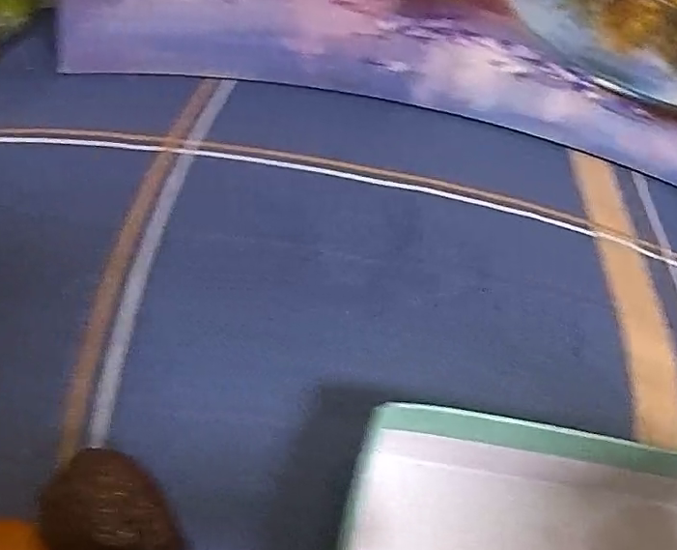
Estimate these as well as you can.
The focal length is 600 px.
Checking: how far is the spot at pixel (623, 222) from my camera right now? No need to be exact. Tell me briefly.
The depth is 283 millimetres.
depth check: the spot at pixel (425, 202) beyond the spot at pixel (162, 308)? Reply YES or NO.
YES
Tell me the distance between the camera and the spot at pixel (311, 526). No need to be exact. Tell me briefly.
Looks like 165 millimetres.
